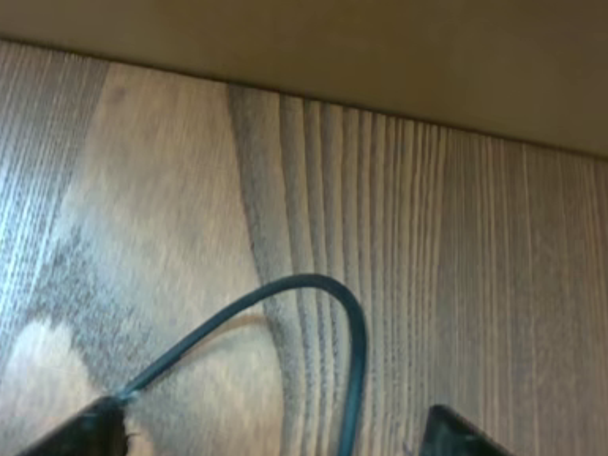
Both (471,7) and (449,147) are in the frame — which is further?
(449,147)

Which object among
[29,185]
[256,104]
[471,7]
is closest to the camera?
[471,7]

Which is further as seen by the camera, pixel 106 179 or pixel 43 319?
pixel 106 179

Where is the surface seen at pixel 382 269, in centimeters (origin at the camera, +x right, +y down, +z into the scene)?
(3.1, 1.7, 20.6)

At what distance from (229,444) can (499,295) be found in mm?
120

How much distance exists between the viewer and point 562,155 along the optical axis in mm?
235

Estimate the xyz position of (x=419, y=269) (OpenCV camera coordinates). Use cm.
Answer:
(4.6, 1.7, 20.9)

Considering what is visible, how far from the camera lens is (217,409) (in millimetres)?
180

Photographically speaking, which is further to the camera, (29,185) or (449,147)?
(449,147)

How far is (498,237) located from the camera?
218mm

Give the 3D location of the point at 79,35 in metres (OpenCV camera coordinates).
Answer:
(-0.093, -0.080, 0.210)

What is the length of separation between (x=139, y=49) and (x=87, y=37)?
2.2cm

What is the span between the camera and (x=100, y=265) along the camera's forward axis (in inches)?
7.56

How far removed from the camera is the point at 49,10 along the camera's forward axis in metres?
0.198

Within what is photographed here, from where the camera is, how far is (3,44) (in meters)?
0.219

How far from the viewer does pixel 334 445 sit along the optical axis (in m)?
0.180

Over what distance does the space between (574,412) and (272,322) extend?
0.393 ft

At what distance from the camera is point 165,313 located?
0.621ft

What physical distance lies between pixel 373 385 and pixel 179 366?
2.83 inches

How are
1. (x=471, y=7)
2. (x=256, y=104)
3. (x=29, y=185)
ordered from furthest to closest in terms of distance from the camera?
(x=256, y=104), (x=29, y=185), (x=471, y=7)

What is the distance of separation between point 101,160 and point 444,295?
0.150 m

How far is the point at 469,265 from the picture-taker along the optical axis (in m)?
0.212

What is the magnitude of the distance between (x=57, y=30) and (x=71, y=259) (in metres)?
0.096
